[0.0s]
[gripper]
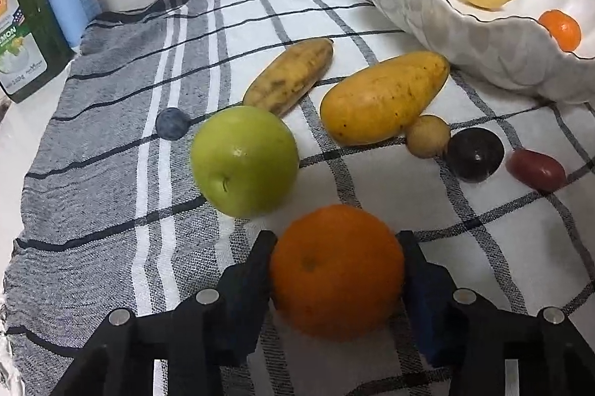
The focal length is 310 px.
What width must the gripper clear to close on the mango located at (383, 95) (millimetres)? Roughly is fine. 36 millimeters
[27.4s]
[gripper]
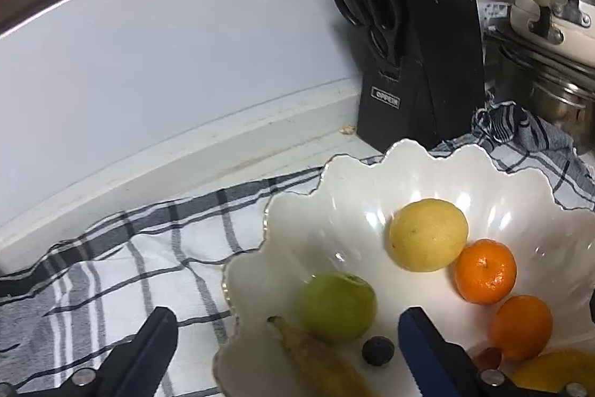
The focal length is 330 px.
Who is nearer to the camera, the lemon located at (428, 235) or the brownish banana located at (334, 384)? The brownish banana
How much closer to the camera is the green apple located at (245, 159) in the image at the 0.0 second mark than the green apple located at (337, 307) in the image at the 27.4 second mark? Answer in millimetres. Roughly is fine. 78 millimeters
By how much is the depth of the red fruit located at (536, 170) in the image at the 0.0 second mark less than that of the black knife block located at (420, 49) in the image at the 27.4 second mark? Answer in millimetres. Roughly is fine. 114 millimeters
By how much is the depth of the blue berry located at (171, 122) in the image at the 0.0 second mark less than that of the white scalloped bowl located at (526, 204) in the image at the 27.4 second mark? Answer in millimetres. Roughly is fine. 49 millimeters
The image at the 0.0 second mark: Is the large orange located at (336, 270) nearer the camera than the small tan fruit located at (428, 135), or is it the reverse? The large orange
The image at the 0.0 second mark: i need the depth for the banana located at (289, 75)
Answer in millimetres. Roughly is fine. 174 millimeters
